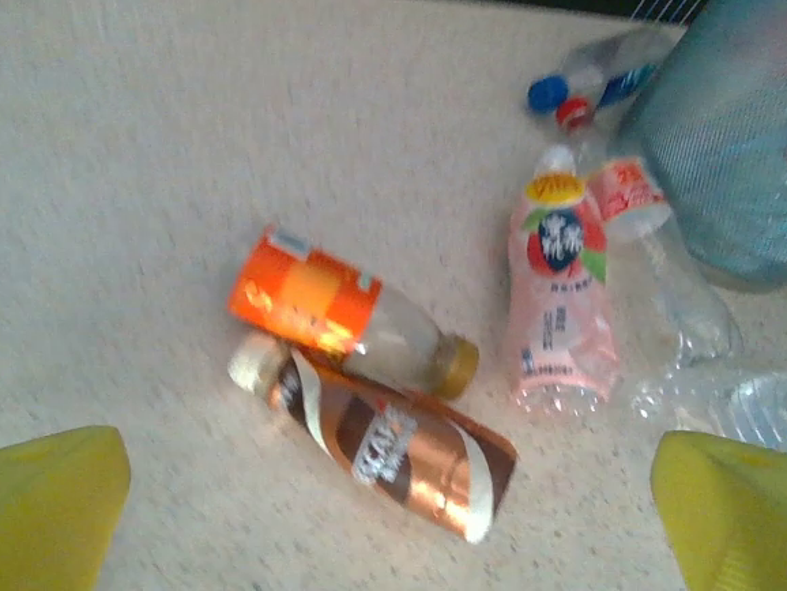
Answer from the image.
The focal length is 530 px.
From the viewpoint of this photo, the brown-labelled bottle near (409, 447) is 26.7 centimetres away.
The lateral move that lines the hand up with the brown-labelled bottle near (409, 447) is 1.1 centimetres to the right.
